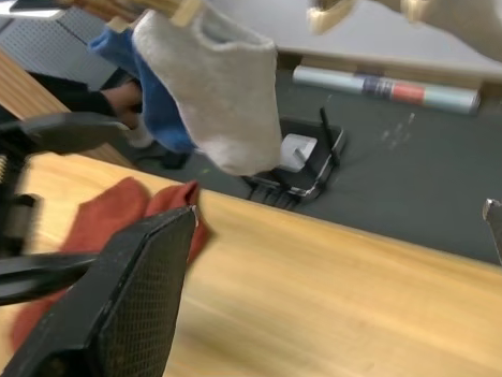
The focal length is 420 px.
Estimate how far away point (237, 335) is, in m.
0.32
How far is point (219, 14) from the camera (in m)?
0.27
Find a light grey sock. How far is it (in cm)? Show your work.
Location: (216, 66)
Endpoints: (179, 109), (274, 50)
Span in the image = √((274 − 179)² + (109 − 50)²) = 112 px
True span ≈ 8.0 cm
Depth = focal length × true span / span in the image = 420 × 8.0 / 112 = 30.0 cm
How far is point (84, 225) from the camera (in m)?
0.44
